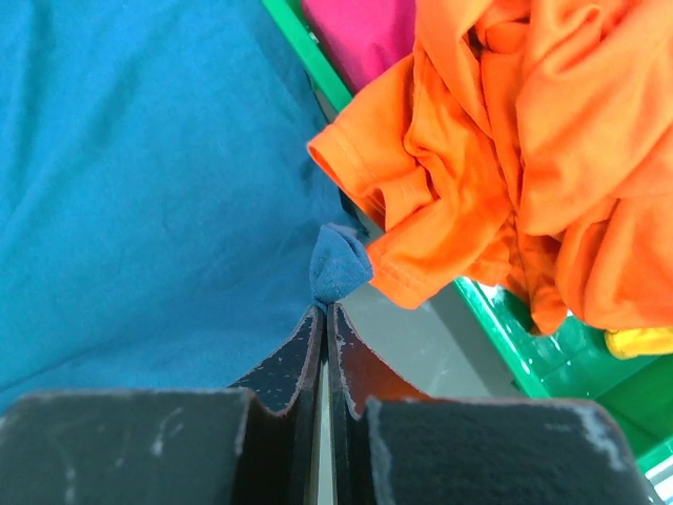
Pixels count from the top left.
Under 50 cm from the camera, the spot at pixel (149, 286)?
Yes
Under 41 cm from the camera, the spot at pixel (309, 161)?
Yes
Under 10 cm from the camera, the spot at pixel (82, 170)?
No
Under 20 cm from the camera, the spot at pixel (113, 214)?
No
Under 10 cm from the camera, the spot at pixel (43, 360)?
No
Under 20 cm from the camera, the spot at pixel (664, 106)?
Yes
